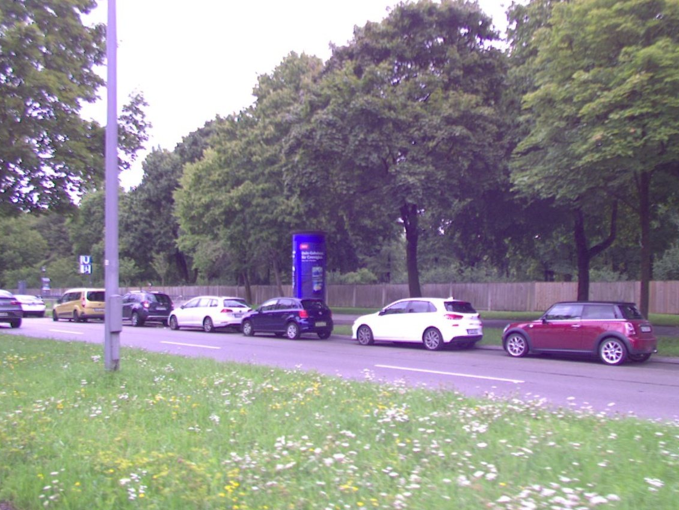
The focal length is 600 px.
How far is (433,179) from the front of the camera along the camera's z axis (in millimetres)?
17653

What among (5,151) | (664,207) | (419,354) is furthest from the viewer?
(664,207)

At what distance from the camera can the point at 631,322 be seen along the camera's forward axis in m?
12.8

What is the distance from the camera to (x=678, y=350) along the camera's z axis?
14.5 metres

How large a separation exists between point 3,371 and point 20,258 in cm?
7137

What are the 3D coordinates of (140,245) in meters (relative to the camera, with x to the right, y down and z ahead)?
(-23.37, -1.01, 73.32)

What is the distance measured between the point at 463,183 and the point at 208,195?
54.6 ft

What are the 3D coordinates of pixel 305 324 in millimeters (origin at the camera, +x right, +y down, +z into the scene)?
(-1116, 2290, 20244)

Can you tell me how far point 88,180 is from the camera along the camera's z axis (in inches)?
492

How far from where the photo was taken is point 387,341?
694 inches

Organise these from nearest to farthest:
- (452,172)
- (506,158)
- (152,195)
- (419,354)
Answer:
(419,354) < (452,172) < (506,158) < (152,195)

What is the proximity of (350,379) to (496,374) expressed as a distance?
9.57 feet

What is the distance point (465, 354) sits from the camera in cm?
1611

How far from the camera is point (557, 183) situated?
1526cm

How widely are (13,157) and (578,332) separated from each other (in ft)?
39.4

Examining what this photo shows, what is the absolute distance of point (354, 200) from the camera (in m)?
22.5

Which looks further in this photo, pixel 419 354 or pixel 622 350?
pixel 419 354

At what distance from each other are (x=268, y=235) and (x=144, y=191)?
4770 centimetres

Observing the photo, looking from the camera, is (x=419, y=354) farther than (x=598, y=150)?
Yes

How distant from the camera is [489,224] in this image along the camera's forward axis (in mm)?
22720

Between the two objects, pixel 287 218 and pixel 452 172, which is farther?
pixel 287 218

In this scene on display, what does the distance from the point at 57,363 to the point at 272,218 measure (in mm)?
19397

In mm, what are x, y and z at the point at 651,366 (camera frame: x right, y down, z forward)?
(7127, 2466, 13105)
